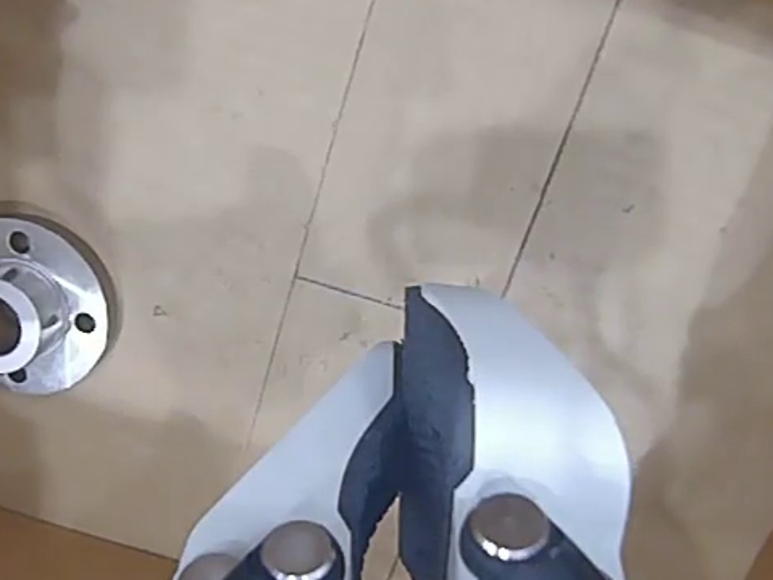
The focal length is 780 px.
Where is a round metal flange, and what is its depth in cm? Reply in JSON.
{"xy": [23, 291], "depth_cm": 22.5}
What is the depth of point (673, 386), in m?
0.243
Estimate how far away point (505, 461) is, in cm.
9.8
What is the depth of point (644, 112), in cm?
21.6
